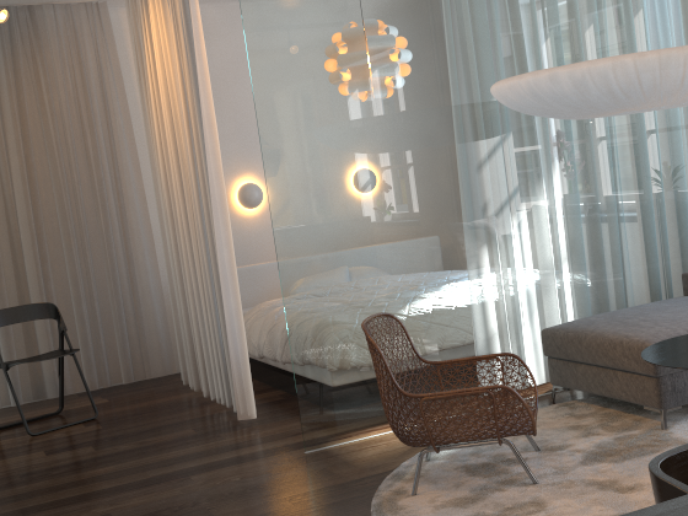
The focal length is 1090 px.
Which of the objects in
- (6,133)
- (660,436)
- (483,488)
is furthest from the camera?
(6,133)

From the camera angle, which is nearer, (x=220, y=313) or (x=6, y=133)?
(x=220, y=313)

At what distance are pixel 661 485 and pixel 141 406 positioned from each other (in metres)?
5.66

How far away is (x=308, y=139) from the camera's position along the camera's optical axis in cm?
538

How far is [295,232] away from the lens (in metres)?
5.37

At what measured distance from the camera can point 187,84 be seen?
631cm

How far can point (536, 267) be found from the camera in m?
5.87

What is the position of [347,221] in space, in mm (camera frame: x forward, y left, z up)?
(5466, -19, 181)

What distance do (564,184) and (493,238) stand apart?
539mm

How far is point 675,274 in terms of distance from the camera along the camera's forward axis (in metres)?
6.21

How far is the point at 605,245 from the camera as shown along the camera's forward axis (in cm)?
603

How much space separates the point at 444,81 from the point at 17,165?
136 inches

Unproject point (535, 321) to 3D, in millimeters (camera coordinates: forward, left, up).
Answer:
(5875, -1045, -346)

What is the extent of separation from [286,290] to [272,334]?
4.94ft

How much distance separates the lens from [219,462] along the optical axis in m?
5.48

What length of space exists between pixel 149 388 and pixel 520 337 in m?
3.22

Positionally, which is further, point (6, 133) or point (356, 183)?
point (6, 133)

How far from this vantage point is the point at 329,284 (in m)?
5.44

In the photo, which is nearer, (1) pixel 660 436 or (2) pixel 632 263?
(1) pixel 660 436

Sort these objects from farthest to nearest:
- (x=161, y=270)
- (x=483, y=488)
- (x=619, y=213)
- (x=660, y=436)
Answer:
(x=161, y=270) > (x=619, y=213) > (x=660, y=436) > (x=483, y=488)

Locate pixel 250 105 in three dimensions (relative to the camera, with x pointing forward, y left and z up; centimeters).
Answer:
(869, 73, 120)

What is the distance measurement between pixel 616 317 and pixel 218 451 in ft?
7.15

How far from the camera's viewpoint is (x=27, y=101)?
779 cm
